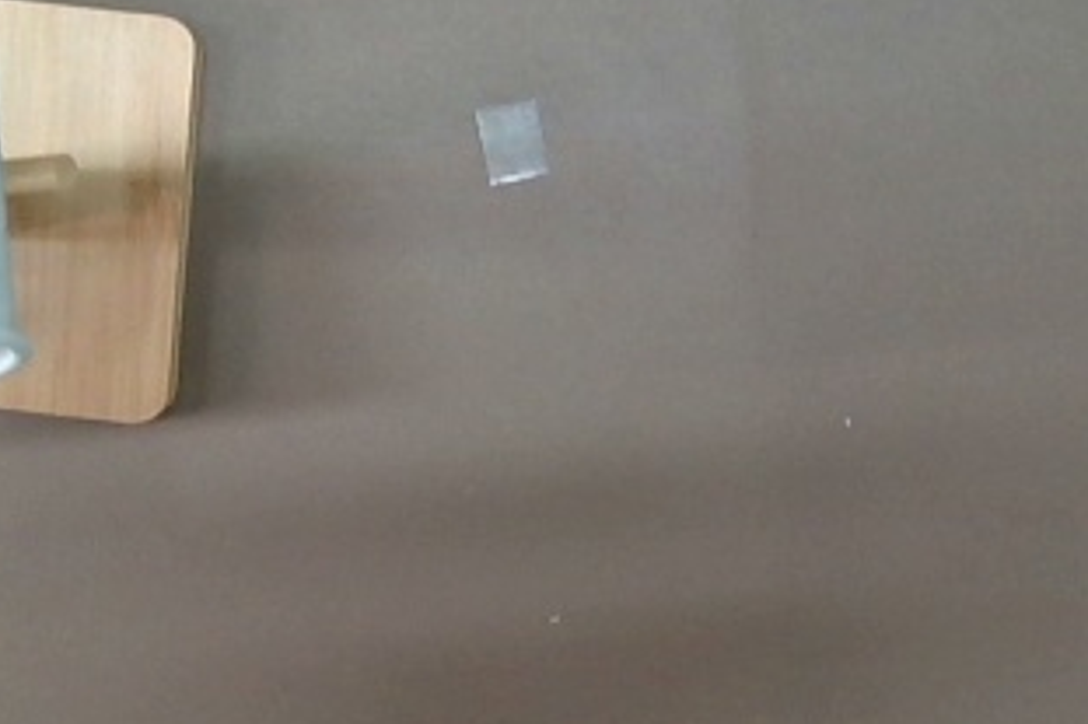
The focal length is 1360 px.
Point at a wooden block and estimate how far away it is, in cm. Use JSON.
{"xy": [96, 82], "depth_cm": 52.6}
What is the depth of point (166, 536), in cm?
55.8
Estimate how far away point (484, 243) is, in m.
0.541
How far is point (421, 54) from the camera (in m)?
0.532
